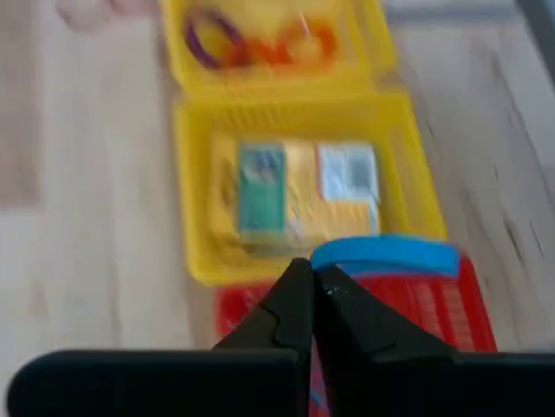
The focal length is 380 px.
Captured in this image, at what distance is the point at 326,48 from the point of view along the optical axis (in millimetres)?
316

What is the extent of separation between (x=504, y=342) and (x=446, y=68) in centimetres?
23.3

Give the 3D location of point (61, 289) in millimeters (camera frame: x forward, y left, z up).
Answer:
(239, 139, -52)

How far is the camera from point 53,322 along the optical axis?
233 millimetres

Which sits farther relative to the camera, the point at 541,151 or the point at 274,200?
the point at 541,151

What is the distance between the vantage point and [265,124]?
261mm

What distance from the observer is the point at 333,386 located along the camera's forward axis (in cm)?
8.0

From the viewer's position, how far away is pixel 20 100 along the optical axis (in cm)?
27.2

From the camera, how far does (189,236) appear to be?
204 mm

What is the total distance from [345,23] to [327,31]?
0.02 m

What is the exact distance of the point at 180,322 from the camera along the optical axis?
0.24 meters

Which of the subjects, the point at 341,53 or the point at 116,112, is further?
the point at 341,53

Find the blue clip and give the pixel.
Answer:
(383,255)

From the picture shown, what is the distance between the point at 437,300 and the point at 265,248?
0.12 m

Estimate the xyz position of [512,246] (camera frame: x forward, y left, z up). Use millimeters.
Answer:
(294, -186, -30)

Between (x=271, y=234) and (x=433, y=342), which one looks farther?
(x=271, y=234)

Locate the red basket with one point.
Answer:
(414, 313)

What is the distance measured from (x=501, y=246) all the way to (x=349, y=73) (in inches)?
7.08

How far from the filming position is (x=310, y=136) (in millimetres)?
282
